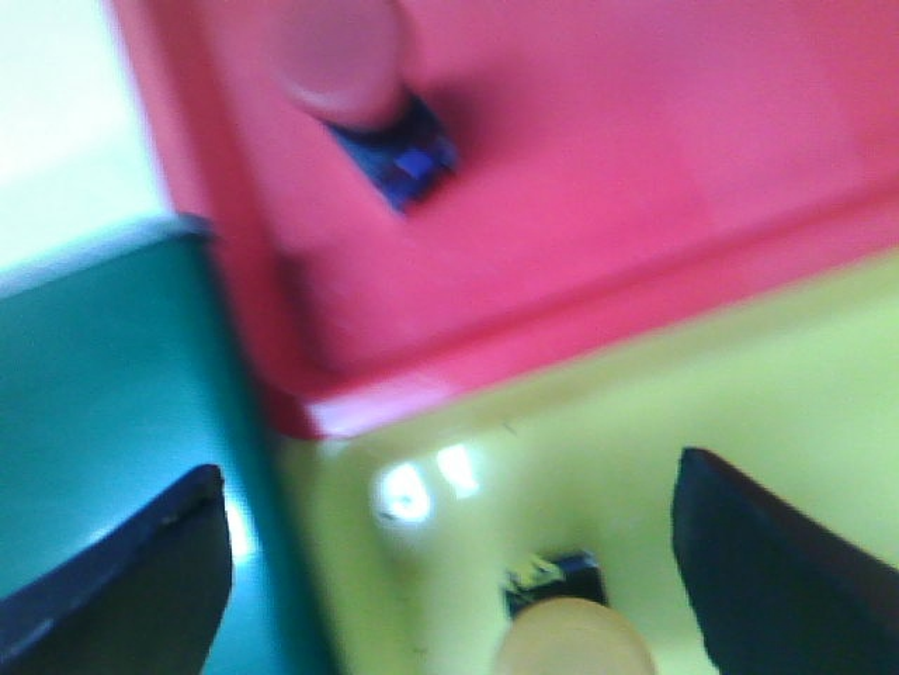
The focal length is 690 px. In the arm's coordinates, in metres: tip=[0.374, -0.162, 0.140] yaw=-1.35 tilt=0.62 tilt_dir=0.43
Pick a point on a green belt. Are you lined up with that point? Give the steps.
Green belt: at (537, 574)
Spot straight below the gripper: (508, 501)
Gap right in the picture ≈ 0.008 m
Gap up in the picture ≈ -0.022 m
Picture right, in the arm's axes = (cos(yaw), sin(yaw)) = (cos(-1.35), sin(-1.35)) = (0.219, -0.976)
Picture up, in the arm's axes = (-sin(yaw), cos(yaw)) = (0.976, 0.219)
Move = gap right × picture right + gap up × picture up = 0.008 × (0.219, -0.976) + (-0.022) × (0.976, 0.219) = (-0.020, -0.013) m
New position = tip + move = (0.374, -0.162) + (-0.020, -0.013) = (0.354, -0.175) m
Length of the move = √((-0.020)² + (-0.013)²) = 0.024 m
Lined up (within 0.02 m)? 0.024 ≥ 0.02, so no
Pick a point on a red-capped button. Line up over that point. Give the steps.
Red-capped button: at (343, 63)
Spot straight below the gripper: (508, 501)
Gap right in the picture ≈ -0.029 m
Gap up in the picture ≈ 0.108 m
Picture right, in the arm's axes = (cos(yaw), sin(yaw)) = (cos(-1.35), sin(-1.35)) = (0.219, -0.976)
Picture up, in the arm's axes = (-sin(yaw), cos(yaw)) = (0.976, 0.219)
Move = gap right × picture right + gap up × picture up = -0.029 × (0.219, -0.976) + 0.108 × (0.976, 0.219) = (0.099, 0.052) m
New position = tip + move = (0.374, -0.162) + (0.099, 0.052) = (0.473, -0.110) m
Length of the move = √(0.099² + 0.052²) = 0.112 m
Already lined up (within 0.02 m)? 0.112 ≥ 0.02, so no
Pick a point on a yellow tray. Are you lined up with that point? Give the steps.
Yellow tray: at (785, 407)
Spot straight below the gripper: (508, 501)
Gap right in the picture ≈ 0.090 m
Gap up in the picture ≈ 0.028 m
Picture right, in the arm's axes = (cos(yaw), sin(yaw)) = (cos(-1.35), sin(-1.35)) = (0.219, -0.976)
Picture up, in the arm's axes = (-sin(yaw), cos(yaw)) = (0.976, 0.219)
Move = gap right × picture right + gap up × picture up = 0.090 × (0.219, -0.976) + 0.028 × (0.976, 0.219) = (0.047, -0.082) m
New position = tip + move = (0.374, -0.162) + (0.047, -0.082) = (0.421, -0.244) m
Length of the move = √(0.047² + (-0.082)²) = 0.095 m
Lined up (within 0.02 m)? 0.095 ≥ 0.02, so no
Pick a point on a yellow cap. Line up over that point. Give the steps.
Yellow cap: at (578, 639)
Spot straight below the gripper: (508, 501)
Gap right in the picture ≈ 0.018 m
Gap up in the picture ≈ -0.029 m
Picture right, in the arm's axes = (cos(yaw), sin(yaw)) = (cos(-1.35), sin(-1.35)) = (0.219, -0.976)
Picture up, in the arm's axes = (-sin(yaw), cos(yaw)) = (0.976, 0.219)
Move = gap right × picture right + gap up × picture up = 0.018 × (0.219, -0.976) + (-0.029) × (0.976, 0.219) = (-0.024, -0.024) m
New position = tip + move = (0.374, -0.162) + (-0.024, -0.024) = (0.350, -0.186) m
Length of the move = √((-0.024)² + (-0.024)²) = 0.034 m
Already lined up (within 0.02 m)? 0.034 ≥ 0.02, so no
